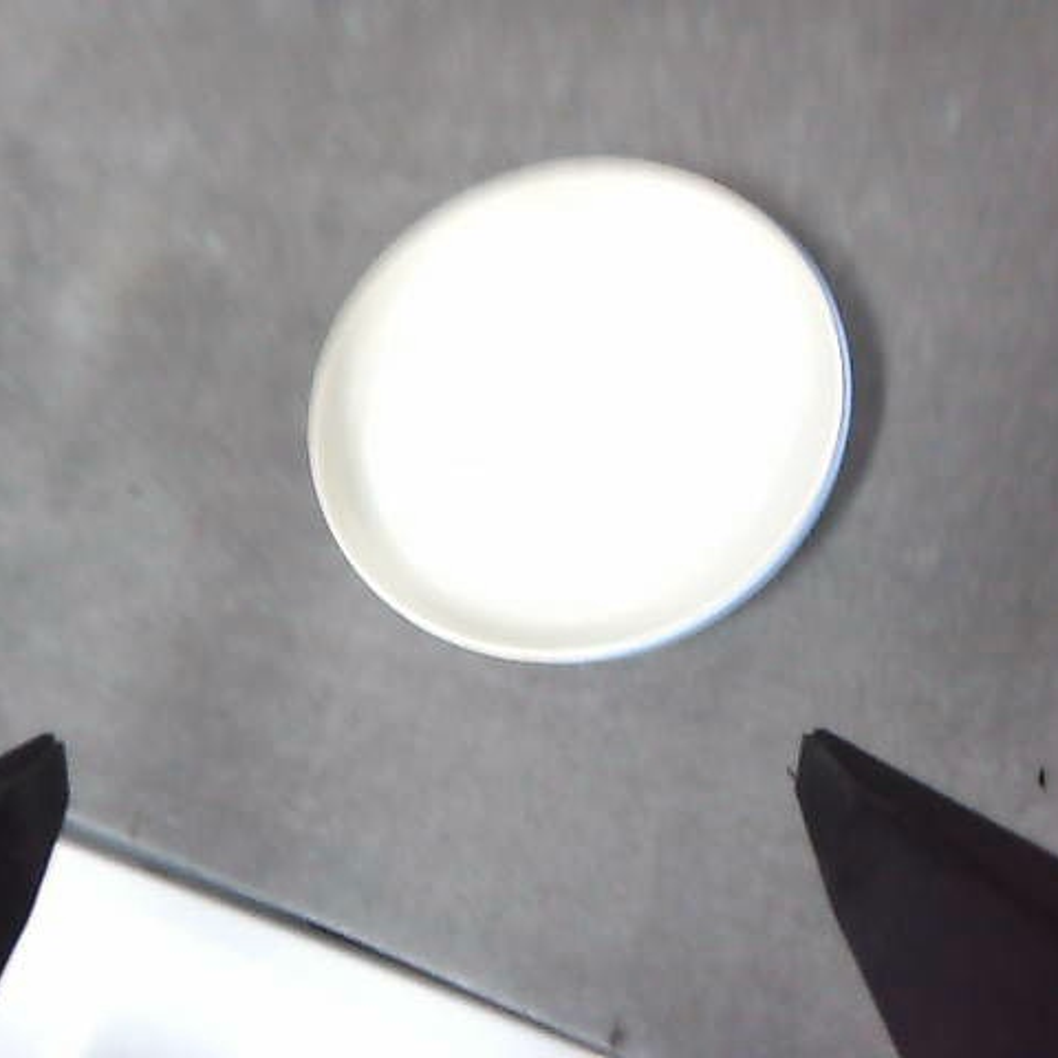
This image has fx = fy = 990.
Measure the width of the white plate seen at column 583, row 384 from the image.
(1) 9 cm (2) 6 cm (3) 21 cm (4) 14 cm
3
